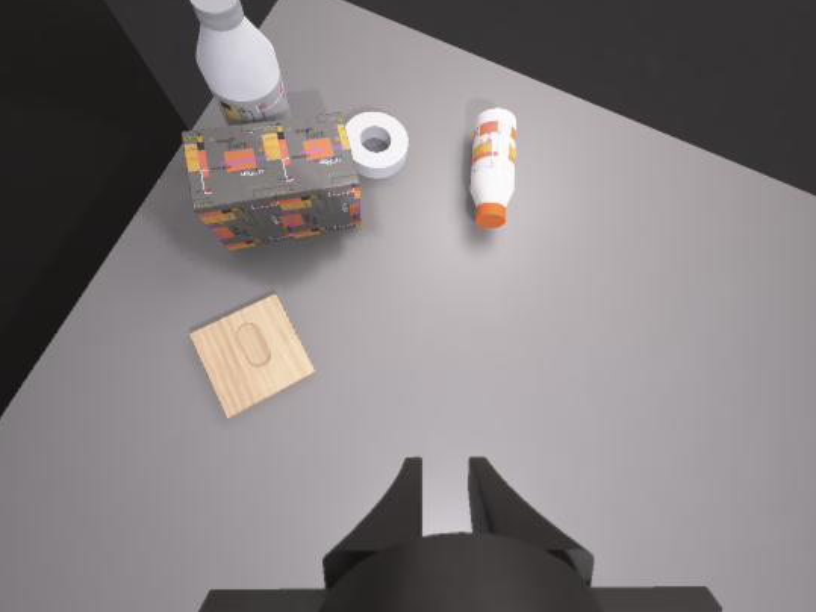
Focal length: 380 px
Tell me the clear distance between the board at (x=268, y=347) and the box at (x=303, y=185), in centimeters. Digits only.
5

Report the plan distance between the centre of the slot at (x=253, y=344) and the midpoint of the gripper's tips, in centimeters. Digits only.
15

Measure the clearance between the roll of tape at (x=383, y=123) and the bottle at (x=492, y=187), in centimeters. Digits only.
7

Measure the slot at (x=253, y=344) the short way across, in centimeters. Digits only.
2

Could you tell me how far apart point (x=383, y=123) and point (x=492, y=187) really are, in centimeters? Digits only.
13

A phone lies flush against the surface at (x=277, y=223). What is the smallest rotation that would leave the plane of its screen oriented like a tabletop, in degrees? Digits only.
90

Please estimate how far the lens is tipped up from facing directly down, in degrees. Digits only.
15

